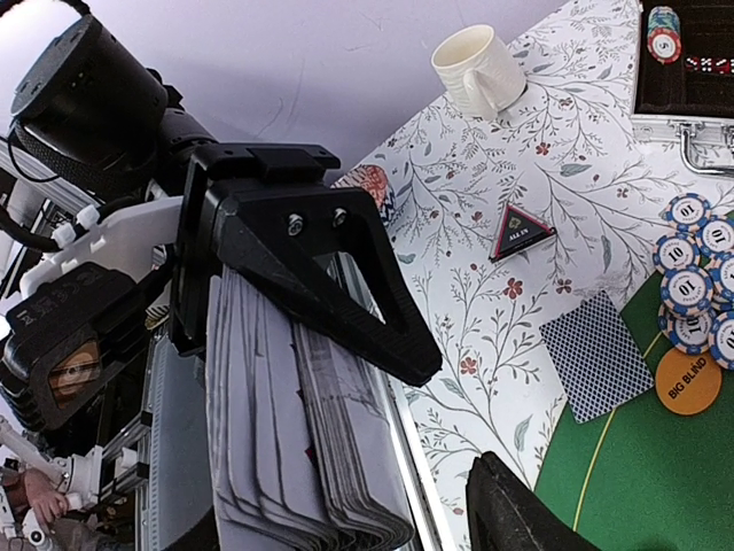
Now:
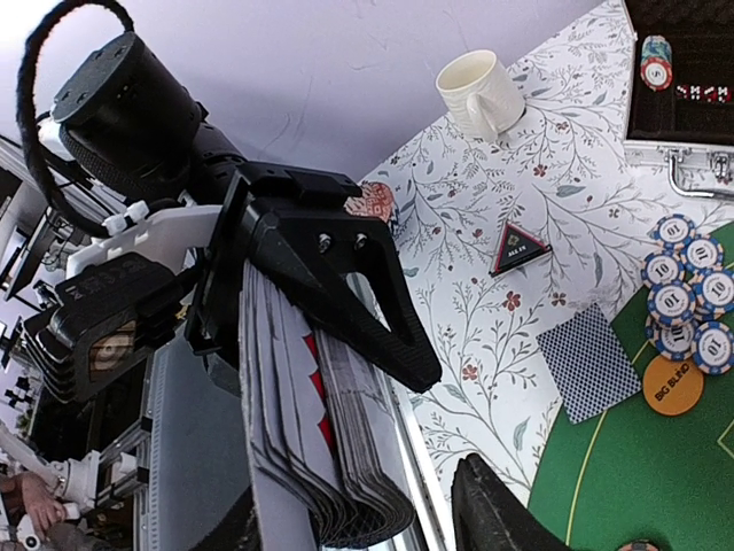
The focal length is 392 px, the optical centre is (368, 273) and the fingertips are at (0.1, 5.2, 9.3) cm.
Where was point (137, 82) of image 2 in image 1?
[93, 67]
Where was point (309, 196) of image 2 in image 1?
[275, 174]
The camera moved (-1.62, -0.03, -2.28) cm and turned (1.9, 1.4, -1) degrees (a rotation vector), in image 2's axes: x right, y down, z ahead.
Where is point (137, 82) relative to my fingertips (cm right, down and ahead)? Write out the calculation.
Match in image 1: (93, 67)
Lens distortion: too large to triangulate
Depth ≈ 13.6 cm
Right of the camera ≈ -10.1 cm
Down from the camera ≈ -8.3 cm
From the fingertips = (right, down, depth) - fingertips = (-10.1, -8.3, 13.6) - (0.1, 5.2, 9.3) = (-10.2, -13.5, 4.3) cm
Would the fingertips close on that exact spot? no
